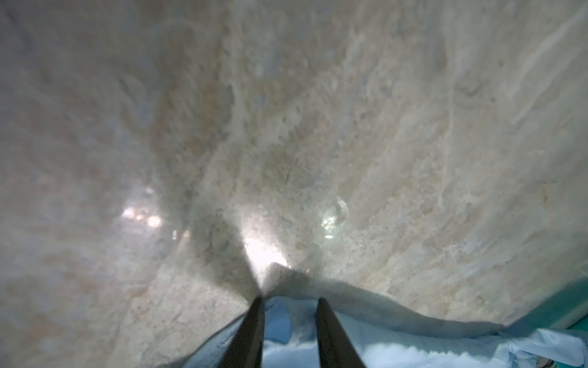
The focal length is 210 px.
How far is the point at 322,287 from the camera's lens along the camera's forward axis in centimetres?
10.4

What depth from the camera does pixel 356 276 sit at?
0.108 m

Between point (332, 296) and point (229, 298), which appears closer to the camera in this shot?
point (229, 298)

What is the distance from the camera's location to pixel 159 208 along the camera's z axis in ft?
0.199

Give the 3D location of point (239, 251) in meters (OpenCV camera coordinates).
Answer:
(-0.019, 0.022, 0.077)

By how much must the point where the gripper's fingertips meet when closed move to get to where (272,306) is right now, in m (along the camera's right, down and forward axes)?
(-0.007, 0.000, 0.000)

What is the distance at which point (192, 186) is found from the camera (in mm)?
60

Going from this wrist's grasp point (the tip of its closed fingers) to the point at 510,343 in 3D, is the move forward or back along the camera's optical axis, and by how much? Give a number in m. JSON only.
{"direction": "forward", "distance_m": 0.156}

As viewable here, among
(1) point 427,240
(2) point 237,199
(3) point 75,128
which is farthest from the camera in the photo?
(1) point 427,240

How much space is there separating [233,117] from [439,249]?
128 mm

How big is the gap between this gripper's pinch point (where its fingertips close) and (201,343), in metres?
0.046

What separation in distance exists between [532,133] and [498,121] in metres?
0.026

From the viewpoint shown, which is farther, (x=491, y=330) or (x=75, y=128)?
(x=491, y=330)

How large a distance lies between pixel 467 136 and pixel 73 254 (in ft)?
0.456

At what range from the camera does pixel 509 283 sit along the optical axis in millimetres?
180

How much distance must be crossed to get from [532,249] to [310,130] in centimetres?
21.0

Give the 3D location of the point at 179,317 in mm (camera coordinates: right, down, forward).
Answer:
(-46, 50, 86)

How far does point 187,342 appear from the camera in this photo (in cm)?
9.6

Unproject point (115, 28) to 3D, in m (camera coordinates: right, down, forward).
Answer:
(-0.034, -0.029, 0.040)

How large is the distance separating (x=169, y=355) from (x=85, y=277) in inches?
2.29

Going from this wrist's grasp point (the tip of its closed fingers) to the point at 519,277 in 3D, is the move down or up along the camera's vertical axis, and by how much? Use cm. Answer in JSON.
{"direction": "down", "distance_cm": 2.2}

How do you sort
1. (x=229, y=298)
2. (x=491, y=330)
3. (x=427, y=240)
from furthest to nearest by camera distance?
(x=491, y=330) > (x=427, y=240) > (x=229, y=298)

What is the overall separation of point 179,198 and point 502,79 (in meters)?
0.113

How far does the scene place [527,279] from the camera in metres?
0.187

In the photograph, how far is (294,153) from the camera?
6.4 centimetres

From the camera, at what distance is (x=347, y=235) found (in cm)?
8.9

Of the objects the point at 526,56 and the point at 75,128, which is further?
the point at 526,56
